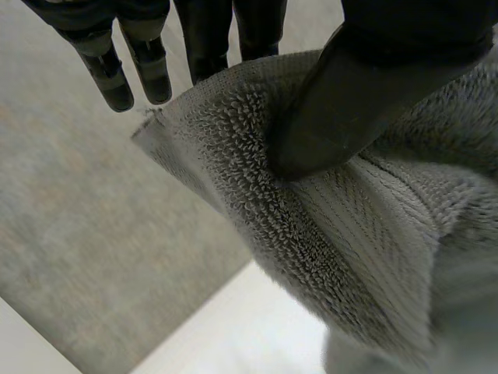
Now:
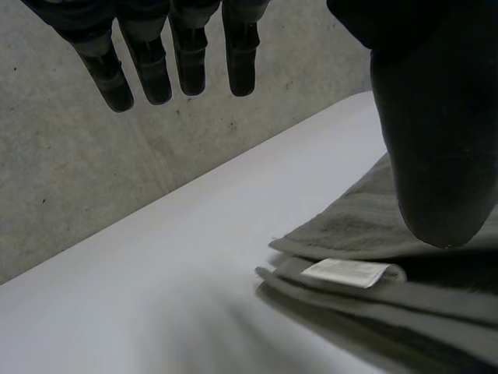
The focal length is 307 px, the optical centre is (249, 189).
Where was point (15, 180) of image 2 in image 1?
[186, 239]
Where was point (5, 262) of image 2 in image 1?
[189, 300]
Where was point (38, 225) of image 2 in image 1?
[205, 269]
